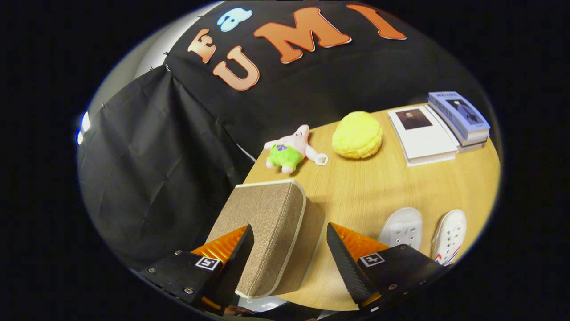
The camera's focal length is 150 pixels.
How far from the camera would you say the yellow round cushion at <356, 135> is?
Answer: 0.360 m
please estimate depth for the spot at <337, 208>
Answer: 0.341 m
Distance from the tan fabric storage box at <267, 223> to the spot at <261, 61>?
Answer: 0.812 m
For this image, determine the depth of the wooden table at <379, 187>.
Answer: 0.312 m
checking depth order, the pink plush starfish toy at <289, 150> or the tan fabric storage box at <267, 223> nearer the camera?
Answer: the tan fabric storage box
